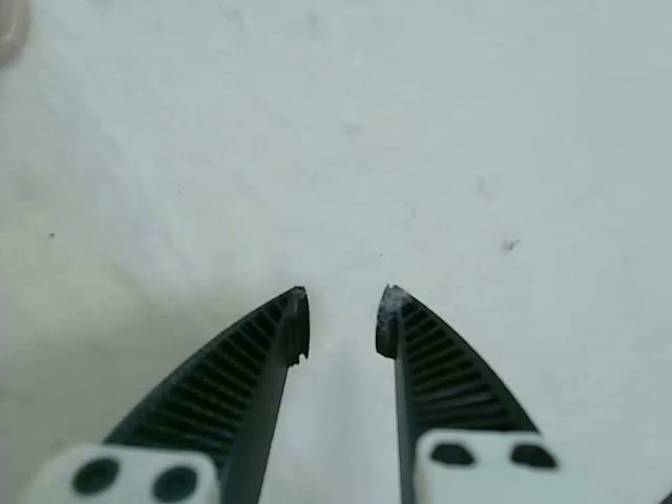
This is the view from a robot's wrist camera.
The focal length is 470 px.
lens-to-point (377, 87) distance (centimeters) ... 16.9
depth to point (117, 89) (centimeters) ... 14.8
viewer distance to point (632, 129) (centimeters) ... 19.5
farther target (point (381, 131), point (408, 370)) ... point (381, 131)
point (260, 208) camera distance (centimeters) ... 15.6
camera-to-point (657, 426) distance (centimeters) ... 19.0
